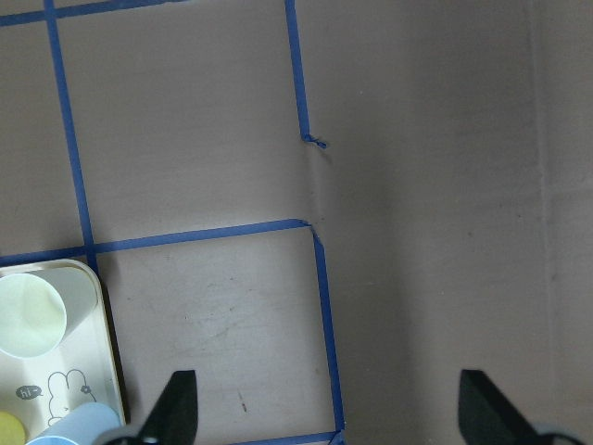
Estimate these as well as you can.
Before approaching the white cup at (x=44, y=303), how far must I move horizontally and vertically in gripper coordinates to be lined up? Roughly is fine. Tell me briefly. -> You'd move 287 mm to the left and 61 mm down.
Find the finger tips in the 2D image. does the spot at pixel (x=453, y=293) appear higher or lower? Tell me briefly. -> In the 2D image, the spot at pixel (x=453, y=293) appears higher than the finger tips.
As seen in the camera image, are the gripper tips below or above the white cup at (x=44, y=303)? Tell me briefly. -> In the camera image, the gripper tips are below the white cup at (x=44, y=303).
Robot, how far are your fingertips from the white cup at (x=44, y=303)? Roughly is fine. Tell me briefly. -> Close to 413 mm.
